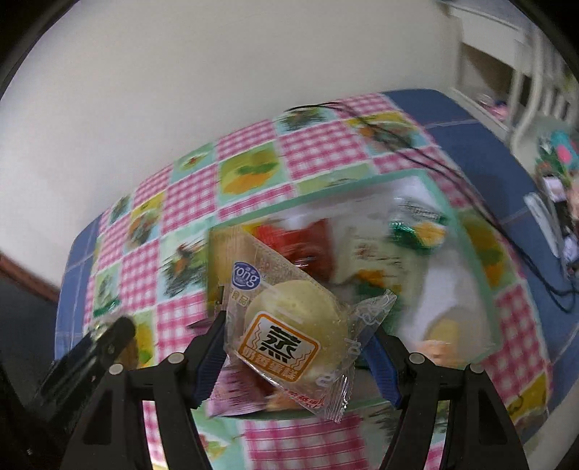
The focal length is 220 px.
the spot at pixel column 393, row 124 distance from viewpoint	31.8 cm
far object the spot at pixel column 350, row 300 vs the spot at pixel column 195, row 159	The spot at pixel column 195, row 159
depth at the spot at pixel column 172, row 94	31.6 cm
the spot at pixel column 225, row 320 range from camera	9.8 cm
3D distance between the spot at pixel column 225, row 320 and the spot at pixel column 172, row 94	47.0 cm
